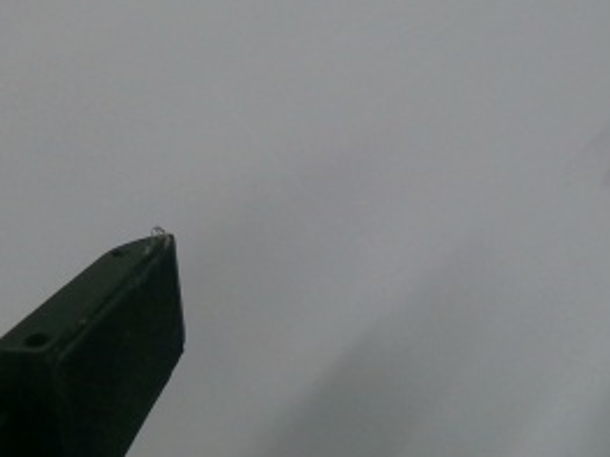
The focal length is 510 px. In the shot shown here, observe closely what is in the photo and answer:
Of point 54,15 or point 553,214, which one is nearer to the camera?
point 553,214

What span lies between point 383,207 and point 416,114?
0.052 m

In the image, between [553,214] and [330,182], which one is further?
[330,182]

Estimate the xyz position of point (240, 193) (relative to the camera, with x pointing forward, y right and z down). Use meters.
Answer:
(0.199, -0.025, -0.014)

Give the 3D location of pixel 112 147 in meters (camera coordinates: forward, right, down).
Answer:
(0.224, -0.082, -0.035)

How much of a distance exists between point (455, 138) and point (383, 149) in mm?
30

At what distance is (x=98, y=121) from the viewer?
0.773ft

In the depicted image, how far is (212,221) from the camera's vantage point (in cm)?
19.2

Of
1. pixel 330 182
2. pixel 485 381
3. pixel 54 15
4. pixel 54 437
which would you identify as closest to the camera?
pixel 54 437

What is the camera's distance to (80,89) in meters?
0.251

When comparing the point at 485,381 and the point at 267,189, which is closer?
the point at 485,381

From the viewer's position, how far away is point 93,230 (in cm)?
19.8

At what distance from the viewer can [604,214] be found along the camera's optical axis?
170 mm

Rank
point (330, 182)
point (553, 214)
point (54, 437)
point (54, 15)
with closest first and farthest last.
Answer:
point (54, 437) → point (553, 214) → point (330, 182) → point (54, 15)

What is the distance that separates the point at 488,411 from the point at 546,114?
0.127 meters

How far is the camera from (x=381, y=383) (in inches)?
5.79

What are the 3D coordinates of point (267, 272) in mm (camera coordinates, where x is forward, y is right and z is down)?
(176, -12, 15)

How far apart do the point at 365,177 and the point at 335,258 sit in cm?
3.8

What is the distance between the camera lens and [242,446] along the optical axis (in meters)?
0.143

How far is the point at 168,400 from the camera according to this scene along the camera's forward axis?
15.4 cm

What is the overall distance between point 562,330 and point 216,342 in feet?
0.353

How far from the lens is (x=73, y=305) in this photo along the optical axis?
73 mm

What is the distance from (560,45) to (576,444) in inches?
7.07
